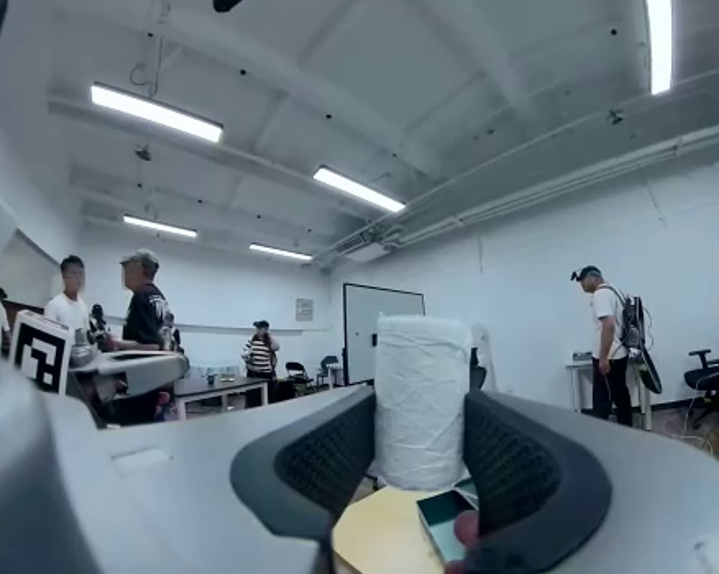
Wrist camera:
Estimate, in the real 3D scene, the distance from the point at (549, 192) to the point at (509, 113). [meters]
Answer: Approximately 1.08 m.
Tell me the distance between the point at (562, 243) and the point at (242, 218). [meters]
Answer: Approximately 5.04 m.
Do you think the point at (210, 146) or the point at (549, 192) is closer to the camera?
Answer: The point at (549, 192).
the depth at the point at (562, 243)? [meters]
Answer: Approximately 2.21 m.
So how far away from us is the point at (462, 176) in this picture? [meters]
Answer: Approximately 2.38 m.
